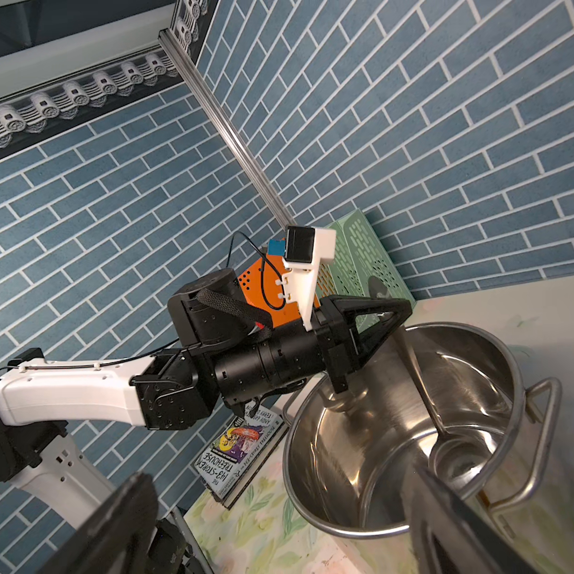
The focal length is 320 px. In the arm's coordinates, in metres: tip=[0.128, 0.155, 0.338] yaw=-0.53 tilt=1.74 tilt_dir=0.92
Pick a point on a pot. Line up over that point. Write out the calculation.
Pot: pixel (359, 435)
Where the gripper would land: below the image
Error right in the image ≈ -0.028 m
Error up in the image ≈ 0.334 m
Image right, in the arm's axes = (cos(yaw), sin(yaw)) = (cos(-0.53), sin(-0.53)) = (0.863, -0.506)
Image up, in the arm's axes = (-sin(yaw), cos(yaw)) = (0.506, 0.863)
Move = error right × image right + error up × image up = -0.028 × (0.863, -0.506) + 0.334 × (0.506, 0.863) = (0.145, 0.302) m
New position = tip + move = (0.128, 0.155) + (0.145, 0.302) = (0.273, 0.457) m
Length of the move = √(0.145² + 0.302²) = 0.335 m
Lined up before the move (within 0.02 m)? 0.335 ≥ 0.02, so no
